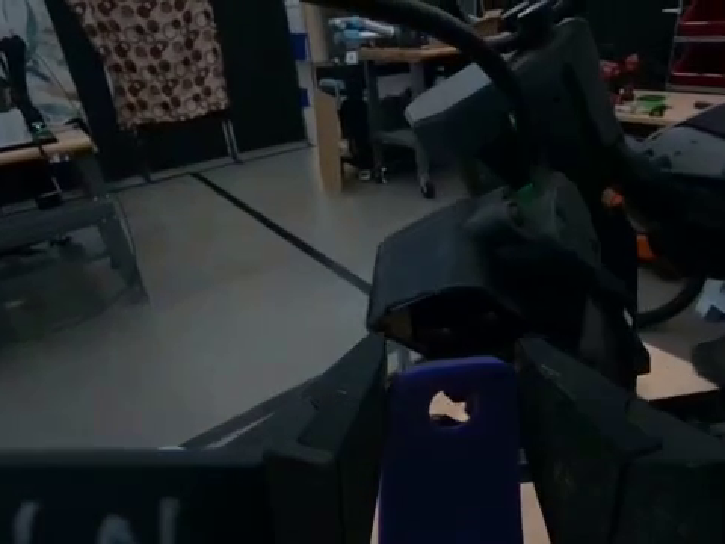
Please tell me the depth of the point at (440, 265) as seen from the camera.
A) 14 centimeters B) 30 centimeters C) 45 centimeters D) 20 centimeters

A

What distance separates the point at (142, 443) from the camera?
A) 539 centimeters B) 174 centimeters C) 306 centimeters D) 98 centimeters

B

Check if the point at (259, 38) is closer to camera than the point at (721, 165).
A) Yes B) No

B

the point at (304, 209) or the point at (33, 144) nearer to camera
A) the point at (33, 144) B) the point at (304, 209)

A

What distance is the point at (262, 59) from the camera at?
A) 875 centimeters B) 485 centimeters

B

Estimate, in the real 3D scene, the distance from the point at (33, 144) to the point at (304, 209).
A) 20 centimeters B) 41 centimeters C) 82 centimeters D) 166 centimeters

D

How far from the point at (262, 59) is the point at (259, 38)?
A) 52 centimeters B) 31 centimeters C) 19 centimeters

C

